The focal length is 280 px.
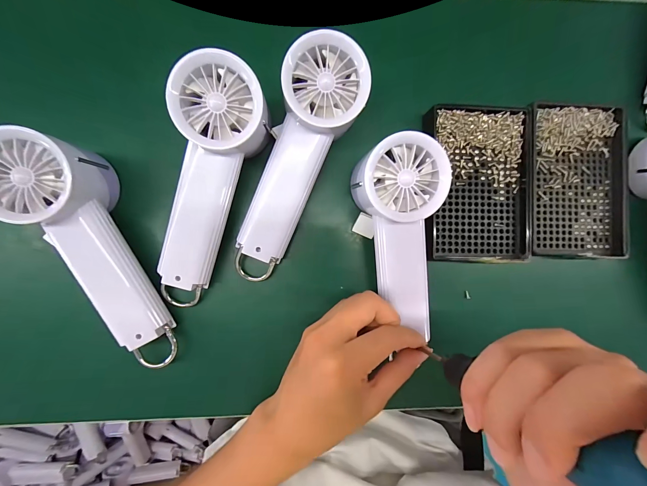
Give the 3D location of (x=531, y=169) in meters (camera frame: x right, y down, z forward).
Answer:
(0.185, -0.065, 0.246)

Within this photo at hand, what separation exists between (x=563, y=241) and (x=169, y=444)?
39.14 inches

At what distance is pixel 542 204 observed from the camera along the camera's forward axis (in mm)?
258

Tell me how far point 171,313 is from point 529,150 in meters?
0.346

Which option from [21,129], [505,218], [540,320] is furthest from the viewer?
[540,320]

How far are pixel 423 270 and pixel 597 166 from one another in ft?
0.664

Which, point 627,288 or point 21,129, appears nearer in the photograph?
point 21,129

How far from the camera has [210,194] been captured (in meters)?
0.214

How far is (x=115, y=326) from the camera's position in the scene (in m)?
0.218

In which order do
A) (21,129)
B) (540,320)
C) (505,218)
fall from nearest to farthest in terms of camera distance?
1. (21,129)
2. (505,218)
3. (540,320)

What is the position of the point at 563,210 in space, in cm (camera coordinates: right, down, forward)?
(22.5, -3.0, 25.9)

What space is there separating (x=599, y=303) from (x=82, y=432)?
1003mm

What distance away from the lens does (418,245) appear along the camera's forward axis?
0.739 ft

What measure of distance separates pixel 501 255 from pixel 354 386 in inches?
7.12

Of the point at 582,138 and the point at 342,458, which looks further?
the point at 342,458

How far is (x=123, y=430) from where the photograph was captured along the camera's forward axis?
653mm

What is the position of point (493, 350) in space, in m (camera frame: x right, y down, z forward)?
(0.087, 0.055, 0.141)

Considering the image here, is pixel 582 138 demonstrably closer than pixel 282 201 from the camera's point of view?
No

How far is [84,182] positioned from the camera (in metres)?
0.199

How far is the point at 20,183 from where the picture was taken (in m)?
0.181

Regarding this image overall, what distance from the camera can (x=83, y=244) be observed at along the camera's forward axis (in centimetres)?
20.6

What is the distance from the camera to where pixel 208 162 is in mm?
208

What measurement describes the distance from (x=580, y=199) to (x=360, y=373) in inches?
10.35
